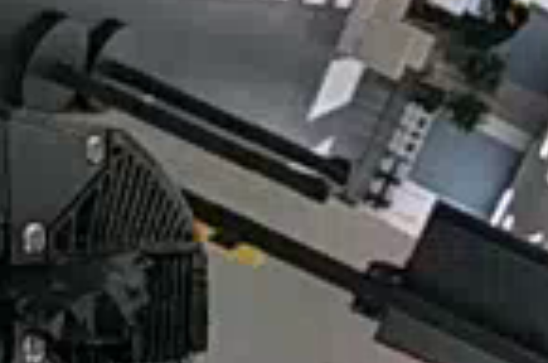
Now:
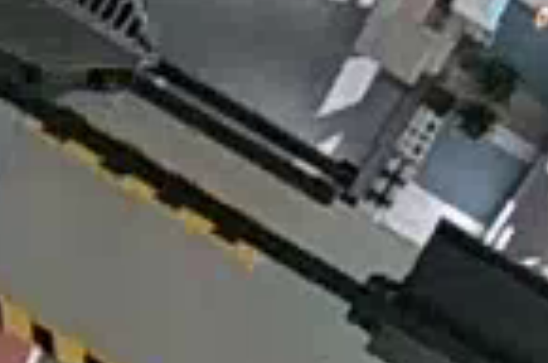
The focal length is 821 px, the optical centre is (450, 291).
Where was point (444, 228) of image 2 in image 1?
[439, 209]
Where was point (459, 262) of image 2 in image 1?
[457, 239]
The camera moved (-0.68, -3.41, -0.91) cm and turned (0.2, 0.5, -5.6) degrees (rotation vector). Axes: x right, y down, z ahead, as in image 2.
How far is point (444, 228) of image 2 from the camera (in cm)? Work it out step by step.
Same point in image 1: (439, 209)
Lens distortion: small
Without the rotation = (439, 209) rotated by (-0.2, -0.5, 5.6) degrees = (440, 211)
Shift in y = 211 - 228 = -17 px
Pixels from centre = 211 - 291 = -80 px
Depth = (focal length * move down - pixels from centre * move ahead) / shift = (821 * (-3.41) - (-80) * (-0.91)) / (-17) = (-2799.61 - 72.8) / (-17) = -2872.41 / (-17) = 169.0 cm
